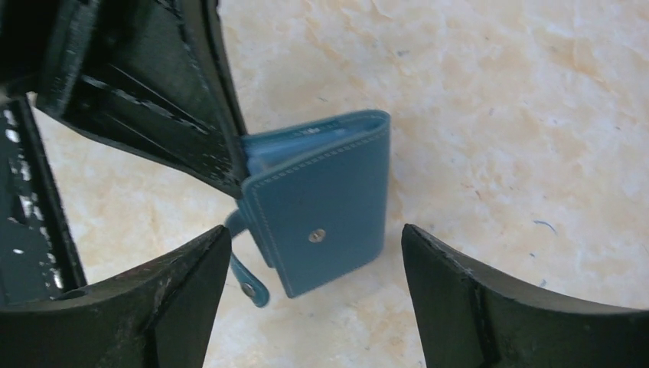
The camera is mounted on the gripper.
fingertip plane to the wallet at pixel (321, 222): 1.1 cm
